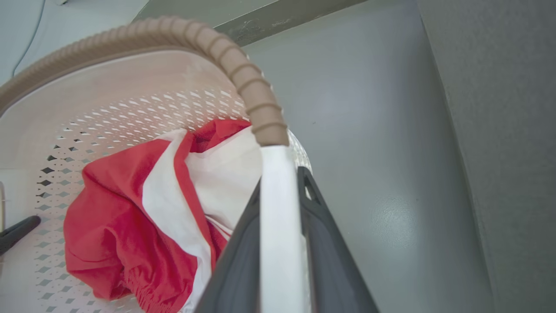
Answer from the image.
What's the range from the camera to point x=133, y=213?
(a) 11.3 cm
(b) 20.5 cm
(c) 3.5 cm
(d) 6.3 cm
b
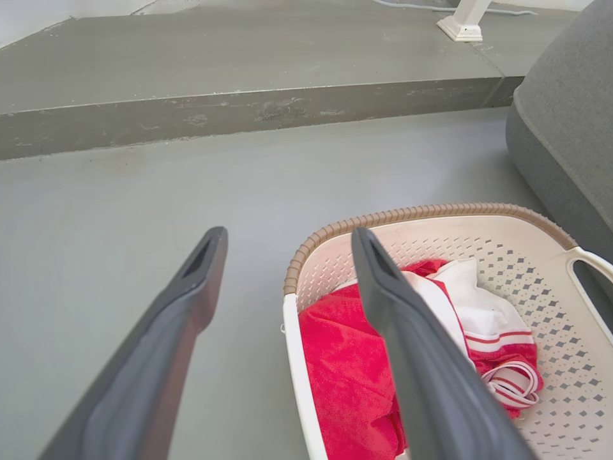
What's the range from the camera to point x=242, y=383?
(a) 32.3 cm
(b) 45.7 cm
a
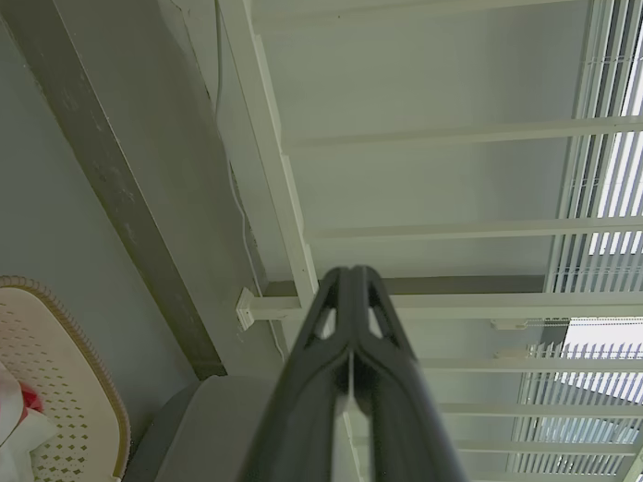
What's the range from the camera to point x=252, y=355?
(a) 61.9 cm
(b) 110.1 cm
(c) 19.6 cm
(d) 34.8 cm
b
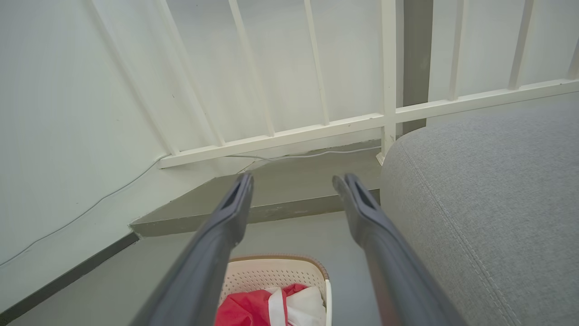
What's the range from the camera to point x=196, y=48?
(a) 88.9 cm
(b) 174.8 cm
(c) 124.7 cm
a
